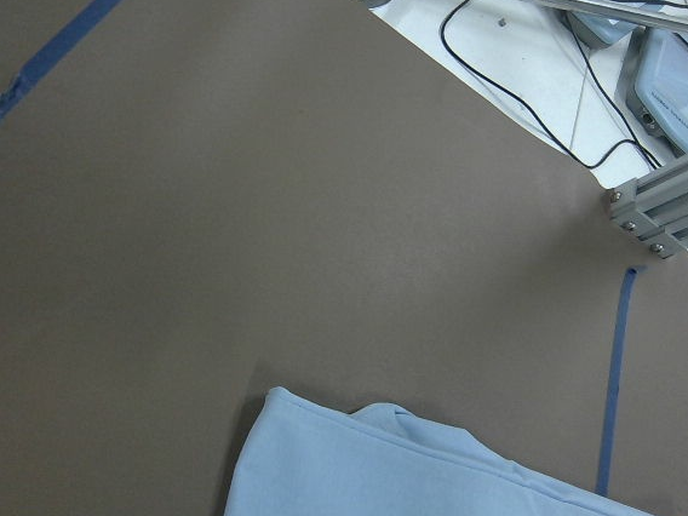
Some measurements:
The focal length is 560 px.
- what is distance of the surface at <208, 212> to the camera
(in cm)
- That's 29.4 cm.
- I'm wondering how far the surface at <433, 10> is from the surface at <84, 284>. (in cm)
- I'd say 50.6 cm.
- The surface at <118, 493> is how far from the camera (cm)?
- 23.1 cm or so.
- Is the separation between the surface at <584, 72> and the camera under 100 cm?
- Yes.
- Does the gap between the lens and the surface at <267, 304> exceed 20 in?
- No.
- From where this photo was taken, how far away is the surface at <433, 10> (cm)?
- Looks like 61.5 cm.
